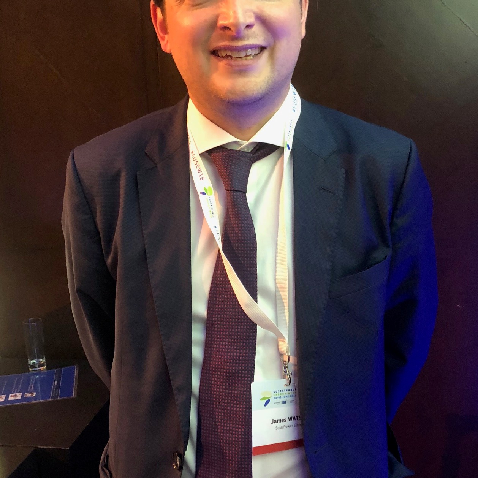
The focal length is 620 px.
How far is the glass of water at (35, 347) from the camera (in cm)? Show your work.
Opposite edges: (31, 318), (36, 371)
Real span: about 15.9 cm
Span in pixels = sqrt((36 - 31)^2 + (371 - 318)^2) = 53 px
Distance = focal length * real span / span in pixels = 620 * 15.9 / 53 = 186.0 cm
